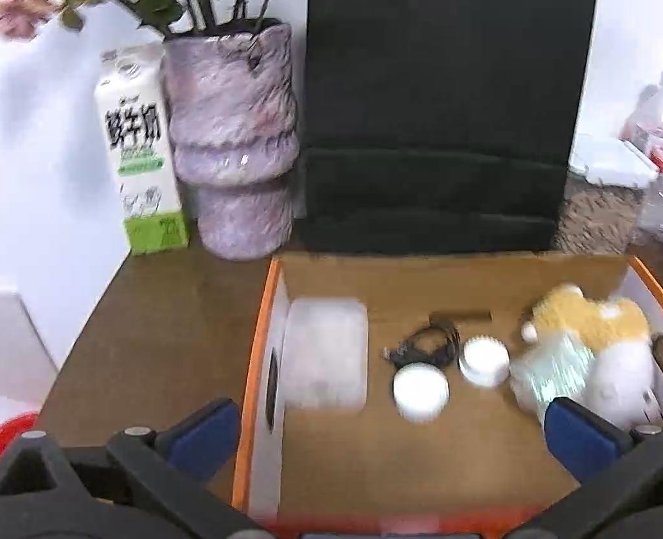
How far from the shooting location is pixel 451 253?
0.488m

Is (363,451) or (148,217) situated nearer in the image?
(363,451)

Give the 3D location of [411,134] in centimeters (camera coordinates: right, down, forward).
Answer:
(7.2, -12.4, 42.6)

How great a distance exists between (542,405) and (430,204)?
0.232 m

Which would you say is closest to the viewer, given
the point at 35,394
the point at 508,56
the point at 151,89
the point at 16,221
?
the point at 508,56

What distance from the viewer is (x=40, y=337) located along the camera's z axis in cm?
81.4

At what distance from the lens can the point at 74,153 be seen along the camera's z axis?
1.916 feet

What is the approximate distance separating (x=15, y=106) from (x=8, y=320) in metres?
0.445

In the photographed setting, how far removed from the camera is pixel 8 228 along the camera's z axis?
2.190 ft

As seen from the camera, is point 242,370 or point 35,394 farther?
point 35,394

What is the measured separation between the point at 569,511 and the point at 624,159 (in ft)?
1.641

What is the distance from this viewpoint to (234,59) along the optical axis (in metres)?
0.386

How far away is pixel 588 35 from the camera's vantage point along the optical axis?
33.7 centimetres

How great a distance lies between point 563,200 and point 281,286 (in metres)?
0.300

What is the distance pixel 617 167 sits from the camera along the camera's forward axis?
42.1cm

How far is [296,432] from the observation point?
0.335 m

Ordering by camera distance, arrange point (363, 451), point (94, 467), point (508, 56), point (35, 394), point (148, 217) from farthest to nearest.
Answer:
point (35, 394), point (148, 217), point (508, 56), point (363, 451), point (94, 467)

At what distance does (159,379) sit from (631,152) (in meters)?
0.546

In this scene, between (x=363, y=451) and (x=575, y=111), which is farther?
(x=575, y=111)

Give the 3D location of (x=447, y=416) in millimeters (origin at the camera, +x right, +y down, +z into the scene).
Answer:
(85, 110, 339)

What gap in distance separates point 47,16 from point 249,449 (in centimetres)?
36.0

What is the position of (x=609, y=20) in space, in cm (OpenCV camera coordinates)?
(30.0, -28.5, 41.7)

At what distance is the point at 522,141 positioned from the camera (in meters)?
0.412
